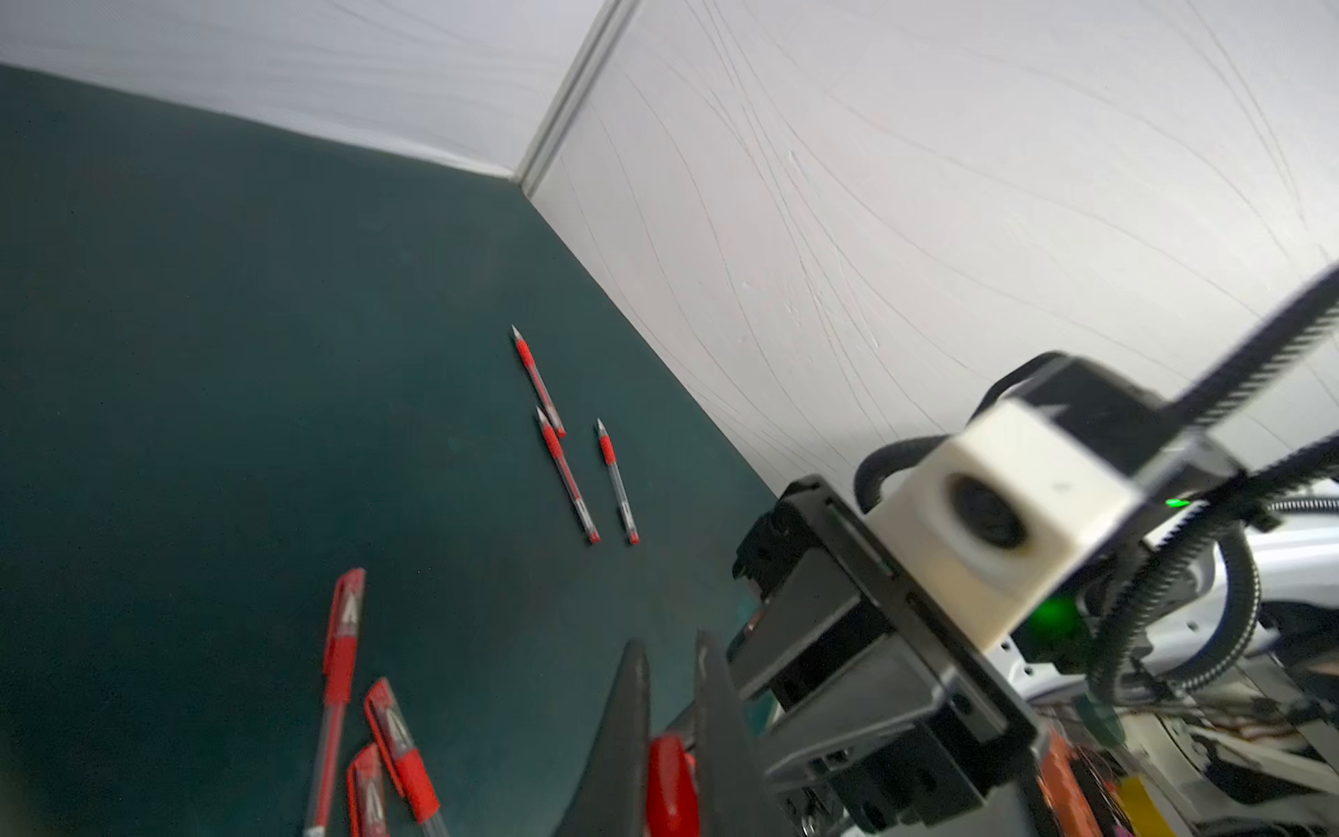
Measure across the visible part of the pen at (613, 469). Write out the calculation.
Physical size ≈ 13.2 cm
Opposite edges: (598, 418), (635, 543)
Apparent size = √((635 - 598)² + (543 - 418)²) = 130 px
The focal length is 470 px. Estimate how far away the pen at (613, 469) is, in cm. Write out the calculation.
Distance from the camera = focal length · physical size / apparent size = 470 · 13.2 / 130 = 47.7 cm
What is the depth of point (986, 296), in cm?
54.9
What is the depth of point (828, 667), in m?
0.16
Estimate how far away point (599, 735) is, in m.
0.07
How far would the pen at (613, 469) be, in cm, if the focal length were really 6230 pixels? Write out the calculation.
Distance from the camera = focal length · physical size / apparent size = 6230 · 13.2 / 130 = 632.6 cm
